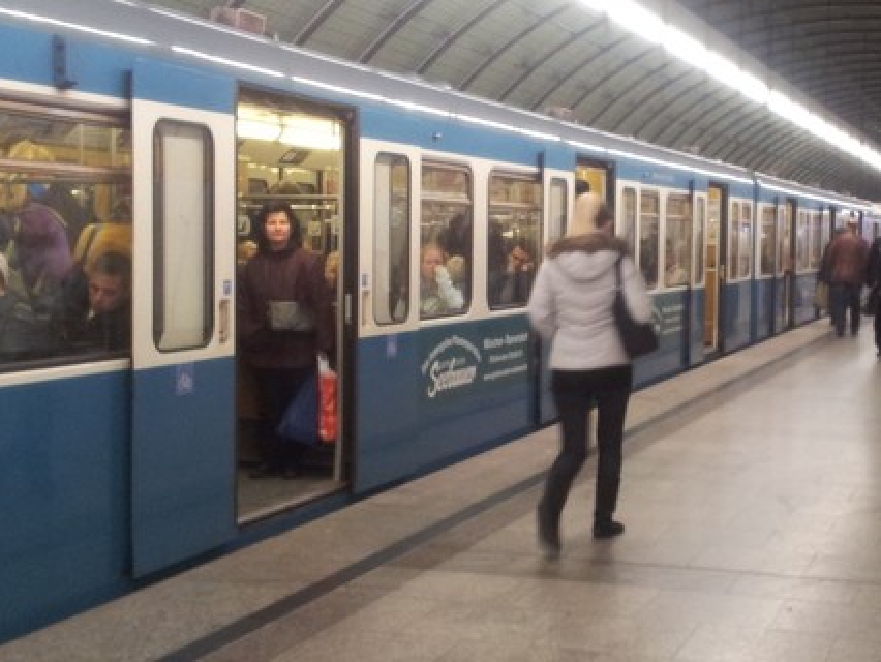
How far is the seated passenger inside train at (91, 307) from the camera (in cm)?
553.1
